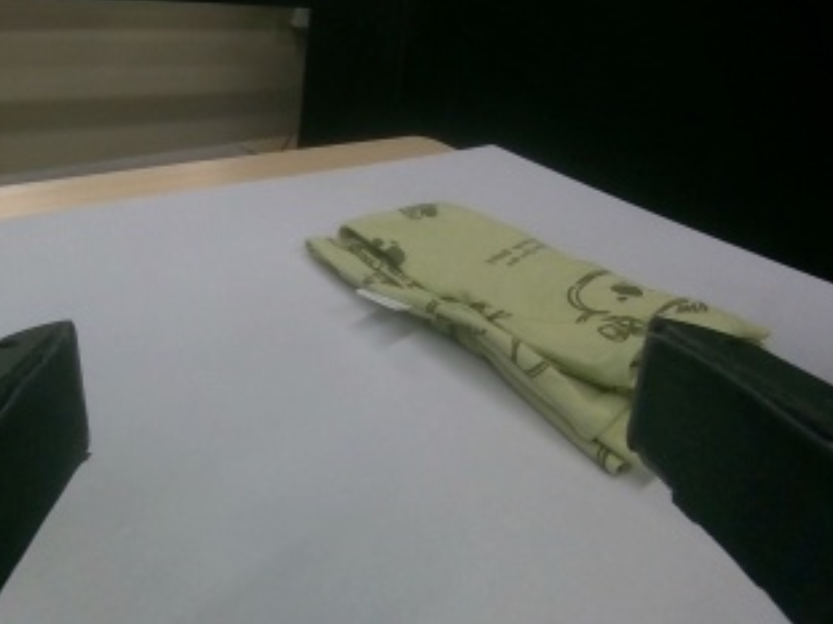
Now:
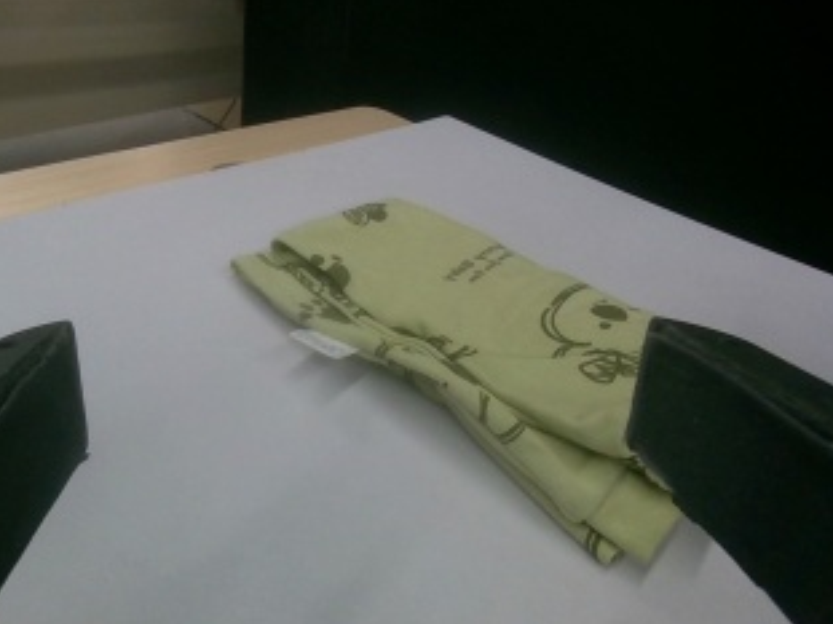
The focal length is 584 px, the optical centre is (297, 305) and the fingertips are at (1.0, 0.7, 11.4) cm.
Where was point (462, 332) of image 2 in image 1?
[498, 301]
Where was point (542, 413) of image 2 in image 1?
[564, 358]
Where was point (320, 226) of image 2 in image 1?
[380, 218]
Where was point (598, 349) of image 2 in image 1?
[615, 316]
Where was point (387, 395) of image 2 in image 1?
[433, 345]
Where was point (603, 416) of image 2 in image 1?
[616, 357]
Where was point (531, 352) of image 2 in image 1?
[557, 318]
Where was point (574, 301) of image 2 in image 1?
[597, 282]
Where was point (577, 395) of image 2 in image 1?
[594, 347]
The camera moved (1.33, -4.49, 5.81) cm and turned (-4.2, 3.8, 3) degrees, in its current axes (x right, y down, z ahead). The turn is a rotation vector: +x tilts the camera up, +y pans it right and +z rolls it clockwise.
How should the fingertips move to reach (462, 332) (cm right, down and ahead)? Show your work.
In image 1: (498, 301)
Lens distortion: small
With the camera's turn undone = (498, 301) rotated by (4.2, -3.8, -3) degrees = (455, 249)
Parallax in y = 249 − 332 = -83 px
Pixels from centre = 249 − 305 = -56 px
Depth = (focal length × move down − pixels from centre × move ahead) / parallax = (584 × (-4.49) − (-56) × 5.81) / (-83) = (-2622.16 − (-325.36)) / (-83) = -2296.8 / (-83) = 27.7 cm
Right of the camera = (x − centre x) × depth / focal length = (462 − 297) × 27.7 / 584 = 7.8 cm
Down from the camera = (y − centre y) × depth / focal length = (332 − 305) × 27.7 / 584 = 1.3 cm
Offset = (right, down, depth) − fingertips = (7.8, 1.3, 27.7) − (1.0, 0.7, 11.4) = (6.8, 0.6, 16.3) cm
Between the fingers? no
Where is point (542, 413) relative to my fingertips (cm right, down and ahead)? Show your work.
In image 1: (564, 358)
Lens distortion: small
With the camera's turn undone = (564, 358) rotated by (4.2, -3.8, -3) degrees = (519, 302)
Parallax in y = 302 − 413 = -111 px
Pixels from centre = 302 − 305 = -3 px
Depth = (focal length × move down − pixels from centre × move ahead) / parallax = (584 × (-4.49) − (-3) × 5.81) / (-111) = (-2622.16 − (-17.43)) / (-111) = -2604.73 / (-111) = 23.5 cm
Right of the camera = (x − centre x) × depth / focal length = (542 − 297) × 23.5 / 584 = 9.9 cm
Down from the camera = (y − centre y) × depth / focal length = (413 − 305) × 23.5 / 584 = 4.3 cm
Offset = (right, down, depth) − fingertips = (9.9, 4.3, 23.5) − (1.0, 0.7, 11.4) = (8.9, 3.6, 12.1) cm
Between the fingers? no
